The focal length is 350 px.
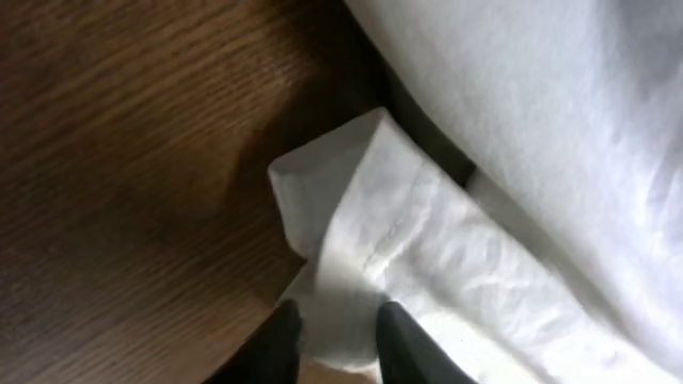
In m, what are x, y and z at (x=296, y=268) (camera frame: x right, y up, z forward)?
(-0.013, -0.025, 0.110)

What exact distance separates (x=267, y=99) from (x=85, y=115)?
0.04m

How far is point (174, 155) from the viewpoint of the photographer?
0.299ft

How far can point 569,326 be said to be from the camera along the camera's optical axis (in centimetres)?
11.6

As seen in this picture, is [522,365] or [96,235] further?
[522,365]

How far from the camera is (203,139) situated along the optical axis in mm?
92

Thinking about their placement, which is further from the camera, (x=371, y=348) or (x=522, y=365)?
(x=522, y=365)

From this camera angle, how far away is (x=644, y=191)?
0.376ft

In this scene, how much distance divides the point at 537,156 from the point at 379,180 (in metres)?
0.05

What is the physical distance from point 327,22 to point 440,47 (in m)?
0.03

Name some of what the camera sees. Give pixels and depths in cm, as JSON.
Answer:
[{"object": "white cloth", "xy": [428, 266], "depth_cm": 9.5}]

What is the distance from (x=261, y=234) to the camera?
104 millimetres

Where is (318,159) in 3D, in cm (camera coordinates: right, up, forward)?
(-0.5, 0.8, 9.0)

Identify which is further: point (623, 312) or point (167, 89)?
point (623, 312)

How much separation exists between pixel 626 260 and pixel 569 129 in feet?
0.18

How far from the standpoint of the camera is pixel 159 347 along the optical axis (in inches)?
4.12

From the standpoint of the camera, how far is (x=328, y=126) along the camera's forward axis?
3.95 inches

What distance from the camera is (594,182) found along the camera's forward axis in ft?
0.35
